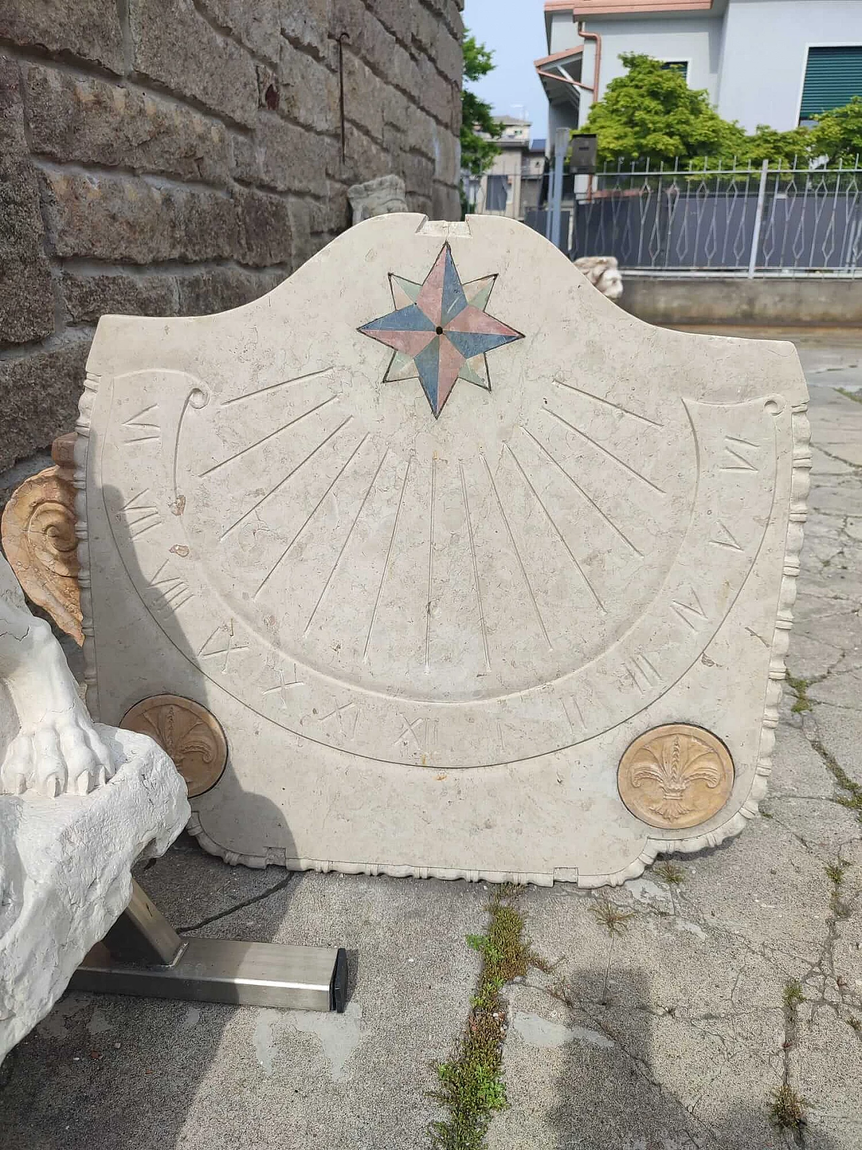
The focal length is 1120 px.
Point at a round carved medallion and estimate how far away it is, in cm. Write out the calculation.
Pixel: (676, 777)
Edge pixels: (619, 785), (733, 766)
Span in the image = √((733 - 619)² + (785 - 766)²) = 116 px
True span ≈ 16.0 cm
Depth = focal length × true span / span in the image = 1120 × 16.0 / 116 = 154.5 cm
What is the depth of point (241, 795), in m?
1.615
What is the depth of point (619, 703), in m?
1.532
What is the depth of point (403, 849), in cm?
160.6
